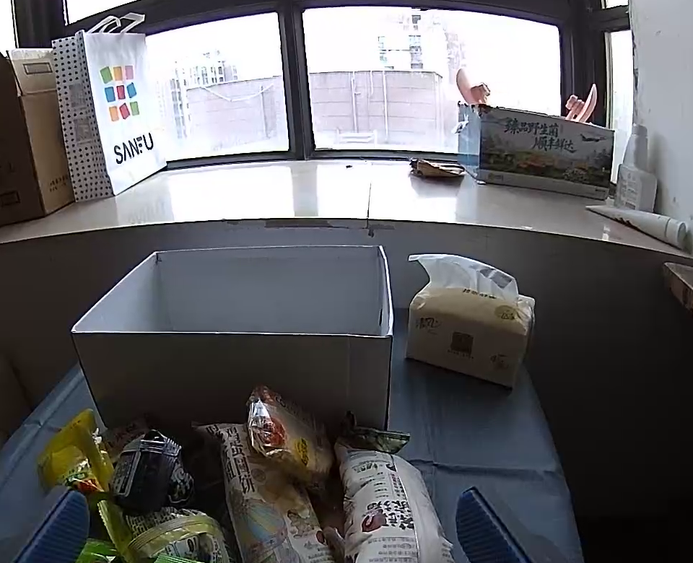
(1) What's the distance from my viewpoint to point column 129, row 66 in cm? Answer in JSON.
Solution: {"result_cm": 93.1}
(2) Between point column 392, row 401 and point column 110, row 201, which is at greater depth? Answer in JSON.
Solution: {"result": "point column 110, row 201"}
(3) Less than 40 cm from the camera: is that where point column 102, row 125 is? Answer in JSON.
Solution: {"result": false}
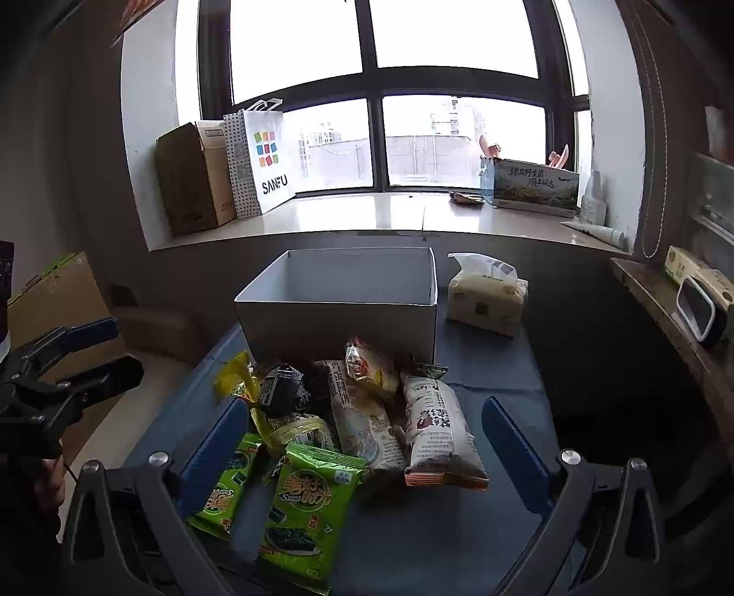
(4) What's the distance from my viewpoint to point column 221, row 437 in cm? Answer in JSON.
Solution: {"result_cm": 8.4}
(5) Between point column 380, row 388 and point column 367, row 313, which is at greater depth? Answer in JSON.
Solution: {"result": "point column 367, row 313"}
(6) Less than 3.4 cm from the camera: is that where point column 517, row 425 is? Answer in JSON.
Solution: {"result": false}
